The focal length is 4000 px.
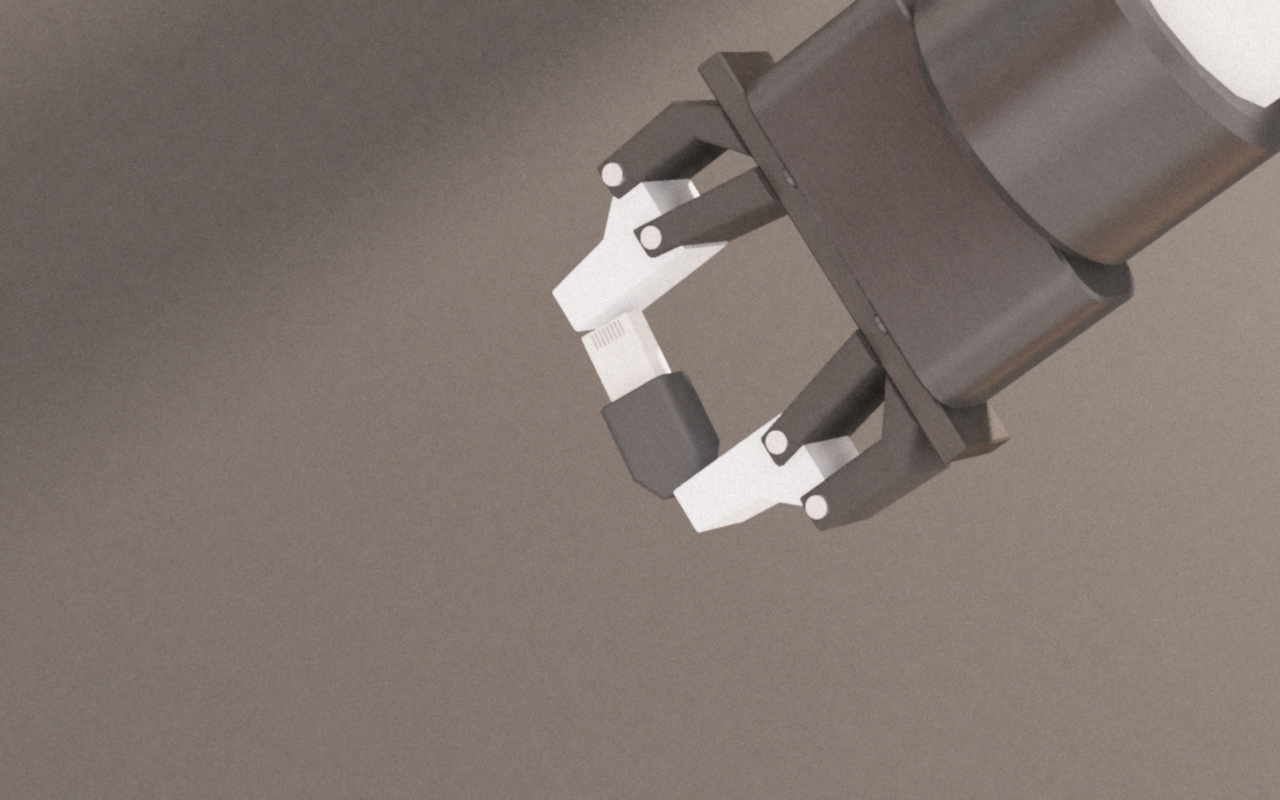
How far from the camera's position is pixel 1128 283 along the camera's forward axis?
2.509 feet

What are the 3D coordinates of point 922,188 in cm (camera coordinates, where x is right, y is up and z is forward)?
(5.4, 4.0, 75.9)

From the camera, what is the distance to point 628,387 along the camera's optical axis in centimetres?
80.5

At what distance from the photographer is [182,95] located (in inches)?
40.06

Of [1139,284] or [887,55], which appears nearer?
[887,55]

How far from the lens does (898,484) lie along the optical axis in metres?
0.774

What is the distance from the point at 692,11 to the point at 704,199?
0.249m

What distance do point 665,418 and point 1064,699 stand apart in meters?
0.212

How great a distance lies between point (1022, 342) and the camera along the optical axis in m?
0.755

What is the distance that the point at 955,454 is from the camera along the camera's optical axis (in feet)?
2.506

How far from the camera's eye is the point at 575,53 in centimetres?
102.1

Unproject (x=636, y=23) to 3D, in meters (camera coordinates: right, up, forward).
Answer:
(-0.001, 0.096, 1.024)

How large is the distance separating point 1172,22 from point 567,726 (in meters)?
0.310

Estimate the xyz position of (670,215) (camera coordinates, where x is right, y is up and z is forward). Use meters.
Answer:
(0.006, 0.036, 0.787)

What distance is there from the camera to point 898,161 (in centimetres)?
76.1

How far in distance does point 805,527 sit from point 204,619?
149 mm

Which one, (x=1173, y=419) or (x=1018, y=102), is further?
(x=1173, y=419)

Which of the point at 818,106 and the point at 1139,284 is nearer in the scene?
the point at 818,106

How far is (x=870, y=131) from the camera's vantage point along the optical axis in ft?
2.503

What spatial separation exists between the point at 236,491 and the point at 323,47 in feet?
0.391
